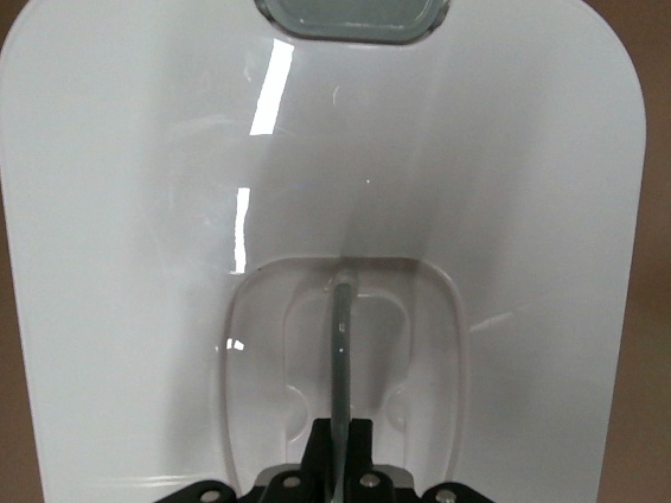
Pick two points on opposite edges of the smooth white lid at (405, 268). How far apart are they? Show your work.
Real span ≈ 25.3 cm
Edge pixels: (12, 268), (630, 268)
Span in the image = 630 - 12 = 618 px
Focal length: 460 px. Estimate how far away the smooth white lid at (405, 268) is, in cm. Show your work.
Distance = focal length × real span / span in the image = 460 × 25.3 / 618 = 18.8 cm
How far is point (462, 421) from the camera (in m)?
0.21
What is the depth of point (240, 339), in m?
0.19
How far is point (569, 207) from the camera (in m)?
0.20
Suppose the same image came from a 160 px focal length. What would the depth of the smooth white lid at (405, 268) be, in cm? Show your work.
Distance = focal length × real span / span in the image = 160 × 25.3 / 618 = 6.6 cm
